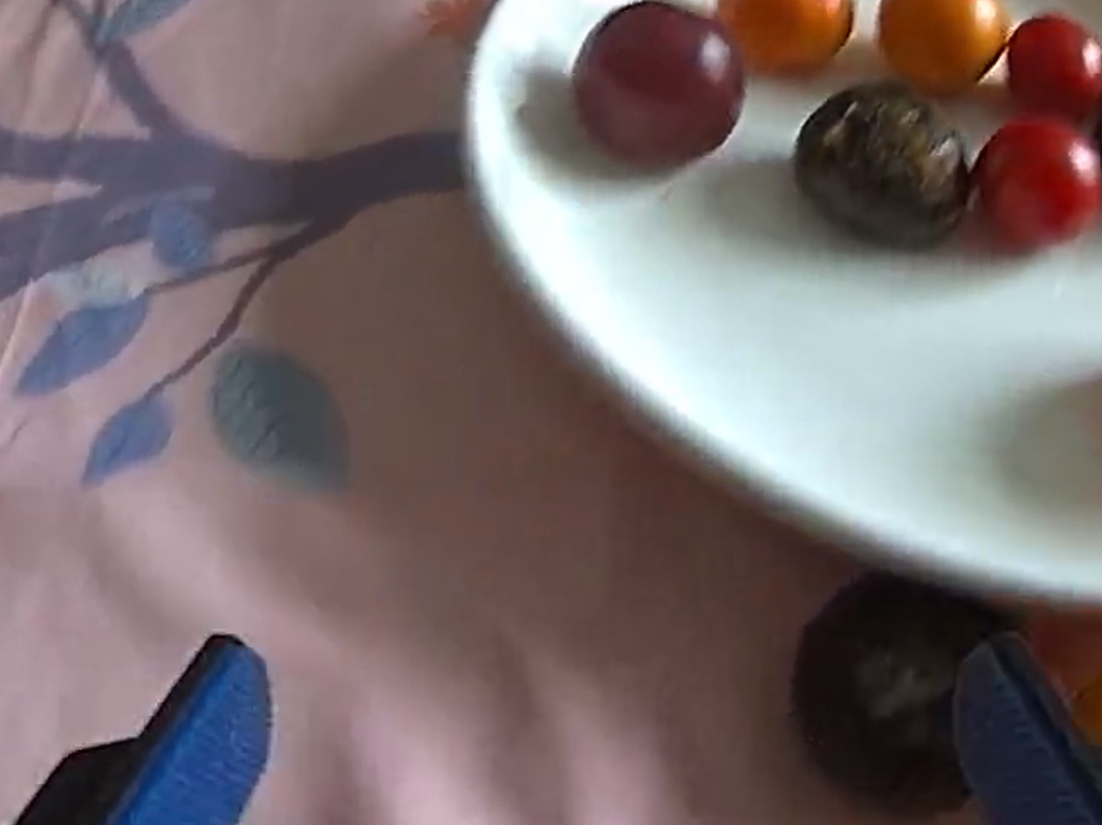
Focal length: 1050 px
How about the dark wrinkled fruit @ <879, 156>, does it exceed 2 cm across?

yes

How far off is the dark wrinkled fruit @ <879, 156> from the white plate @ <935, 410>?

5.9 cm

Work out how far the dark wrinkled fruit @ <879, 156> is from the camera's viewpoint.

22.7 cm

